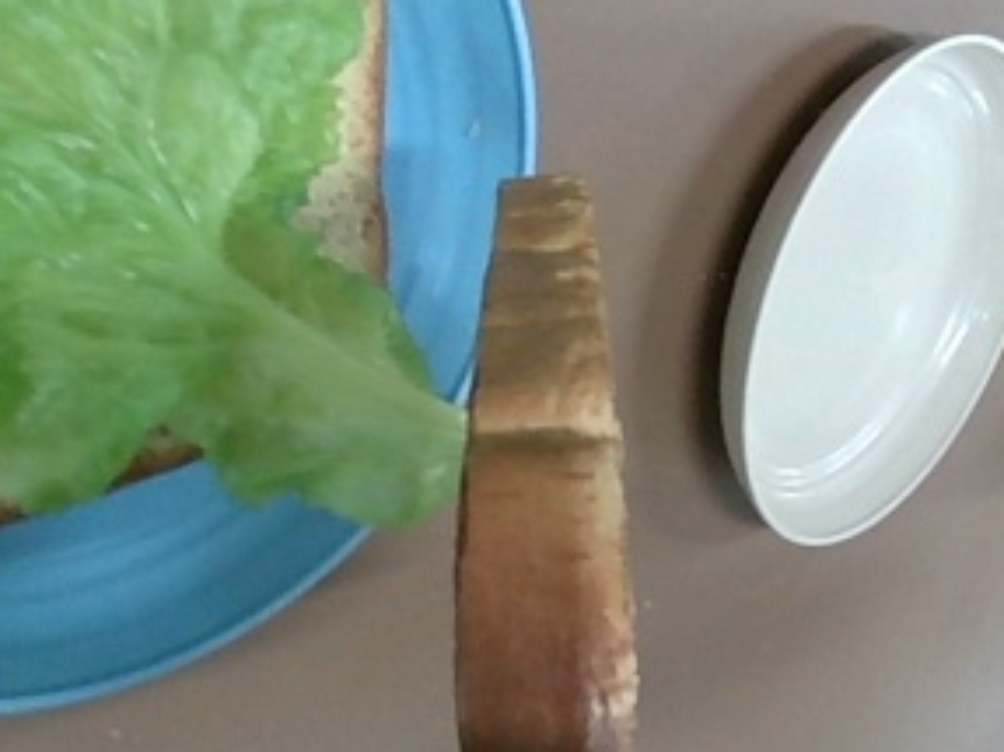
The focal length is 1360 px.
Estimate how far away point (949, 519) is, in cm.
69.7
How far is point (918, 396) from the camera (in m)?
0.584
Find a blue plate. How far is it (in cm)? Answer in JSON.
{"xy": [89, 599], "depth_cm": 29.5}
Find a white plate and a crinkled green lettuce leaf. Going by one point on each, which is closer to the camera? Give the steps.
White plate: at (890, 250), depth: about 53.0 cm
Crinkled green lettuce leaf: at (19, 85), depth: about 21.9 cm
Depths: 21.9 < 53.0
Answer: crinkled green lettuce leaf
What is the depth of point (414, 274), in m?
0.332
